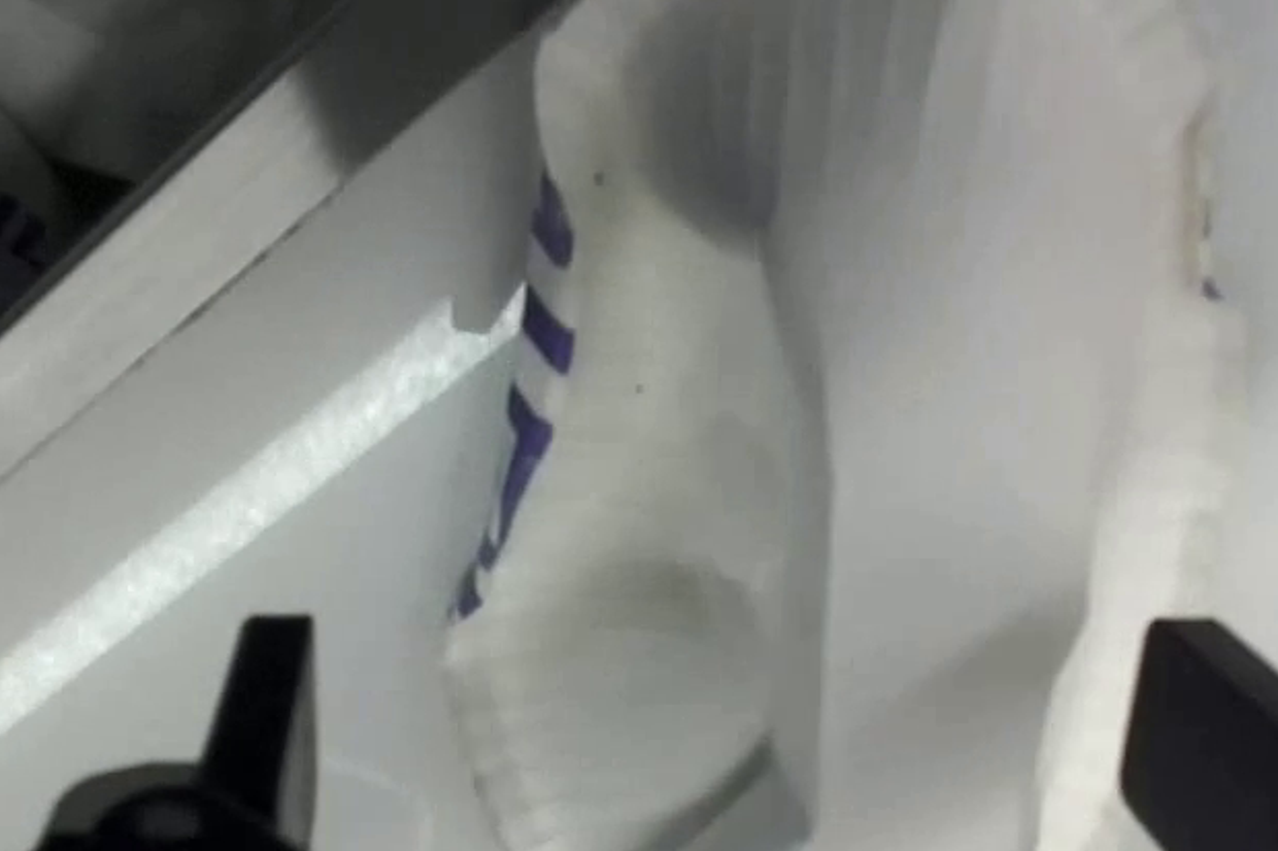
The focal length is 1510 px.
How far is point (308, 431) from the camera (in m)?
0.236
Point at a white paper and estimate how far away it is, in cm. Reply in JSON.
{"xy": [961, 281], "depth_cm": 18.2}
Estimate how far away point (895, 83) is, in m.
0.178
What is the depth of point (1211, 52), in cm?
19.0
